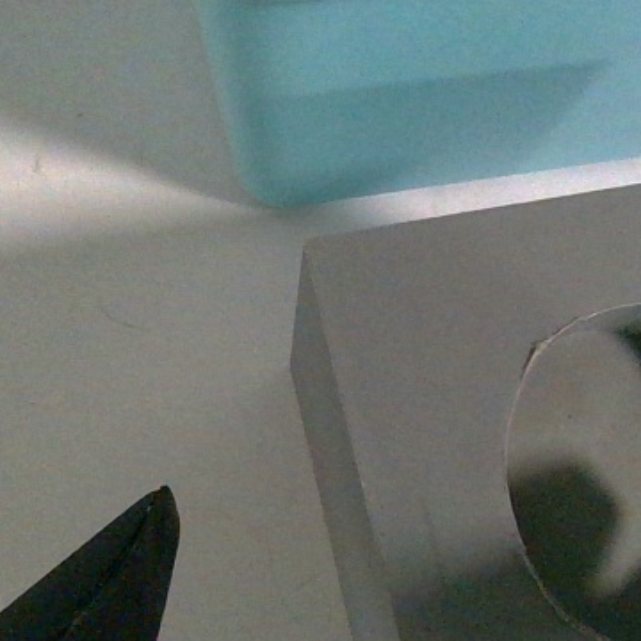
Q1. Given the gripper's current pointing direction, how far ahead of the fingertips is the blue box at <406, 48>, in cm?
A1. 5.4 centimetres.

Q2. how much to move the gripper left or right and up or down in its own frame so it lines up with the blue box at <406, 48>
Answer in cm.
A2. 0.6 centimetres left, 5.3 centimetres up.

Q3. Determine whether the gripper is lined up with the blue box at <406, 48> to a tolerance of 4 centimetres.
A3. No.

